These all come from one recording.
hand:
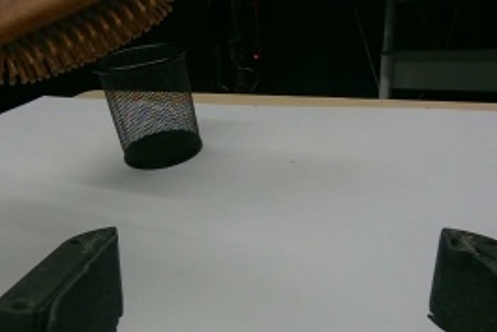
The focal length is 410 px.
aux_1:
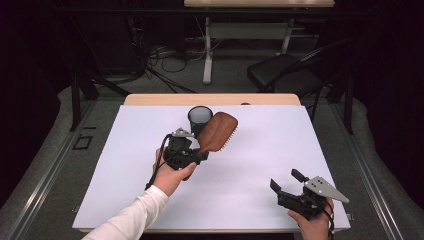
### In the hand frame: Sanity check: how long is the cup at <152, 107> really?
Around 12.5 cm

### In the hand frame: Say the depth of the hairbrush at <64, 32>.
Around 21.0 cm

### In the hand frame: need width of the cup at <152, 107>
Around 7.7 cm

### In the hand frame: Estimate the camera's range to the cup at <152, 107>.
Around 36.7 cm

